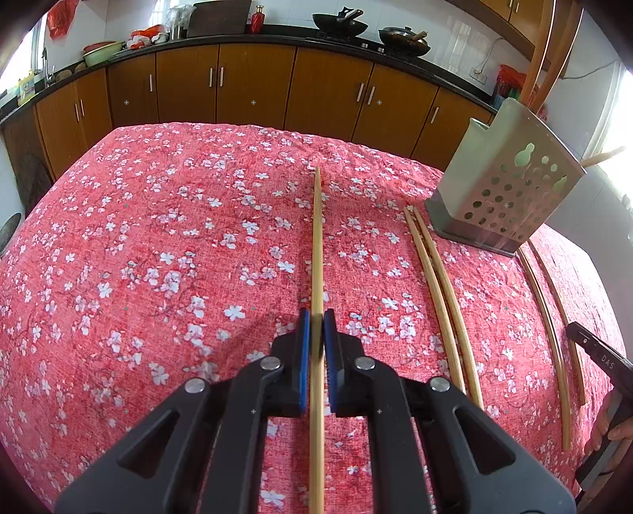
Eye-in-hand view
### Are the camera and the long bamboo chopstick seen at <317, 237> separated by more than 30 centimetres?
No

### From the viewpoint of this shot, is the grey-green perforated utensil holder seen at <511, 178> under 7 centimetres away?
No

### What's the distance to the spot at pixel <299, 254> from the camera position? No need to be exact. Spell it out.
Sixteen centimetres

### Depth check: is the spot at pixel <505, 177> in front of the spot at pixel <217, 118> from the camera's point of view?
Yes

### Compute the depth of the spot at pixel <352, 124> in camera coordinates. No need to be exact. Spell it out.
One hundred sixteen centimetres

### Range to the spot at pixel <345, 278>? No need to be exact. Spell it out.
Fifteen centimetres

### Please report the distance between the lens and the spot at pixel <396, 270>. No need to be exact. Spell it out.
Seventeen centimetres

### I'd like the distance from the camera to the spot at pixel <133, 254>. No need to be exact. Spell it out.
Thirteen centimetres

